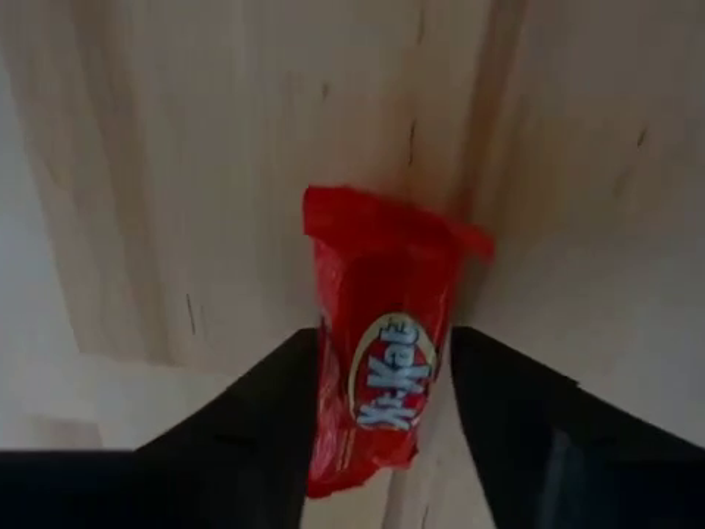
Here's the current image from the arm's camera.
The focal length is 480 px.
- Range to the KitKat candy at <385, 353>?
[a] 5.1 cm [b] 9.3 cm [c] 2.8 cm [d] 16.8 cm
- b
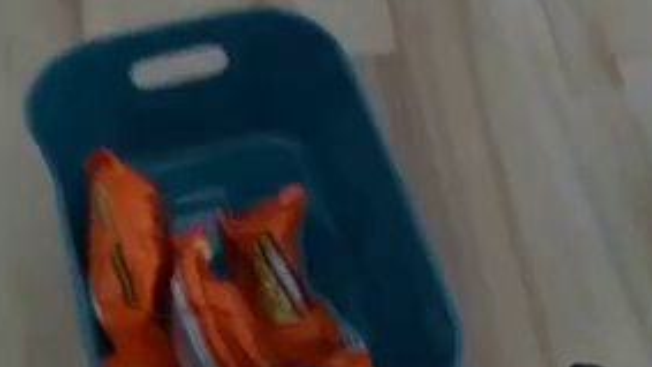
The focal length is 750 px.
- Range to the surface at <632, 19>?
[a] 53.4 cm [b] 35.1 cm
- b
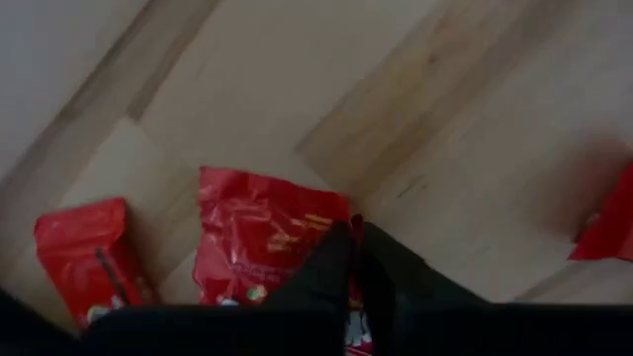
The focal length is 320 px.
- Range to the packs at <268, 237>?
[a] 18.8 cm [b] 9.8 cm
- b
